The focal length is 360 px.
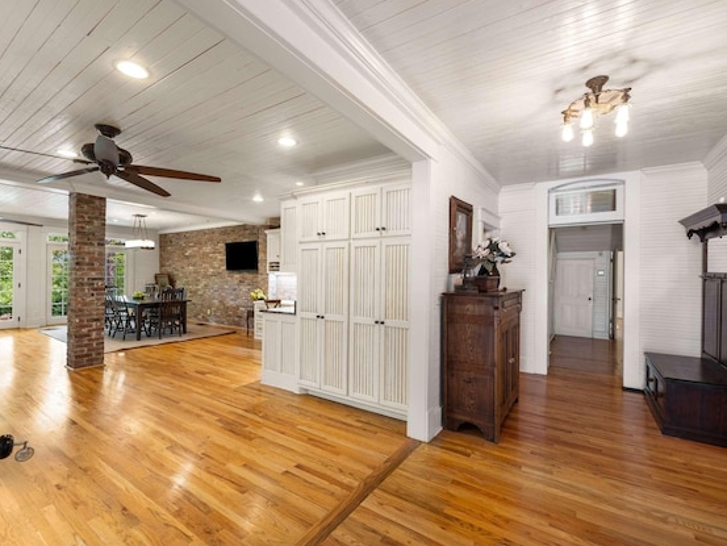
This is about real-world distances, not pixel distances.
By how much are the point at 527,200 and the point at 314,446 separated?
3989 mm

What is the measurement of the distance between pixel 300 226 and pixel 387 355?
172 cm

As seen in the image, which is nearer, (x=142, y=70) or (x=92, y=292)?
(x=142, y=70)

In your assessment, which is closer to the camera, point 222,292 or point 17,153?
point 17,153

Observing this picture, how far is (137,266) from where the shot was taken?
32.7 ft

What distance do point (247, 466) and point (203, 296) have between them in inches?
308

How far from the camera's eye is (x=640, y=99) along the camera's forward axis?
252 centimetres

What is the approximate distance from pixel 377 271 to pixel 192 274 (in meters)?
7.94

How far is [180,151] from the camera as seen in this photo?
3.76 metres

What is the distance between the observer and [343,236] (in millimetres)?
3612

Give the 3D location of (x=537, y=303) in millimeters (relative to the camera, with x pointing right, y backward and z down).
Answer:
(2261, -4688, 396)

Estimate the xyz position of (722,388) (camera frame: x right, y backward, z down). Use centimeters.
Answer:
(282, -284, 91)

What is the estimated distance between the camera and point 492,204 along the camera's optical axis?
182 inches

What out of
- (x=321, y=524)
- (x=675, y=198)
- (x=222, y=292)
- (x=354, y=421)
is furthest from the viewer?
(x=222, y=292)

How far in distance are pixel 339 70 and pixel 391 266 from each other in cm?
183

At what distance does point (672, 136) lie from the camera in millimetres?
3178

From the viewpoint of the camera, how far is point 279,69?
5.52 ft

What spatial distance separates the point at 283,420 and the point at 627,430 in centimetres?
300

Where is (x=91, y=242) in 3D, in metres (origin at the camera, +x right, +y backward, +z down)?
(-3.78, -4.92, -0.42)

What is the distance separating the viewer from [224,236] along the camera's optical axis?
900 cm

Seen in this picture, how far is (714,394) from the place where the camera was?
286 centimetres

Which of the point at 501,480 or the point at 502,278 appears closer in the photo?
the point at 501,480

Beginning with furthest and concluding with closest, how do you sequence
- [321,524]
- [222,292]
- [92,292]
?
[222,292] > [92,292] > [321,524]
